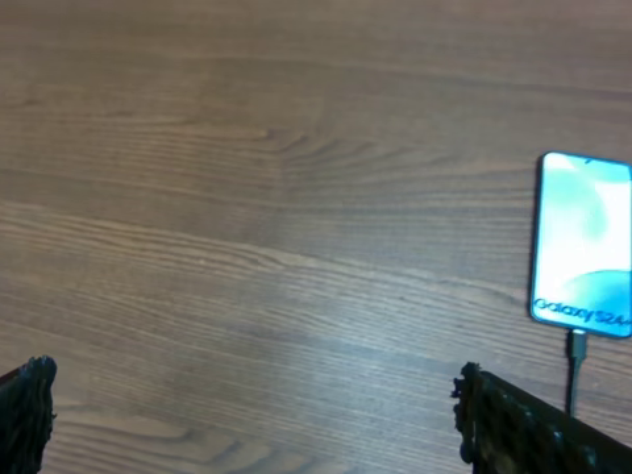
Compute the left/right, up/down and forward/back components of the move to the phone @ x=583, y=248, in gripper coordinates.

right: 272 mm / down: 92 mm / forward: 245 mm

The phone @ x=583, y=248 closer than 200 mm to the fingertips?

nope

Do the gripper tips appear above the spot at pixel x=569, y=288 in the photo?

nope

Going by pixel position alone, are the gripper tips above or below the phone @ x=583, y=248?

below

